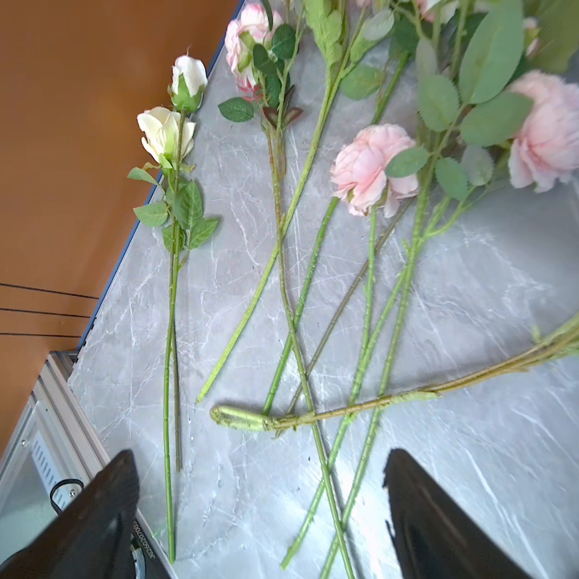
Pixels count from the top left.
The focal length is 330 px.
Current distance from fingertips to the green leaf at (493,121) in inches?
=> 9.4
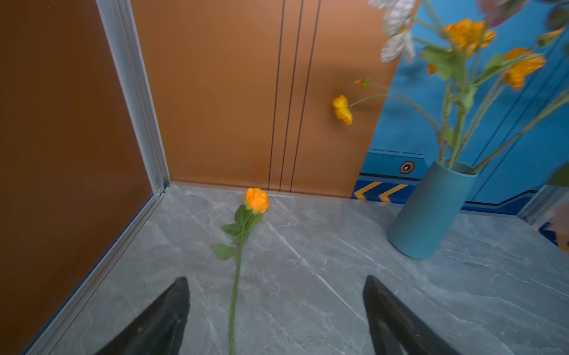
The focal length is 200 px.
Current distance from fingertips to the big green leaf at (224,252) in inches?
=> 14.8
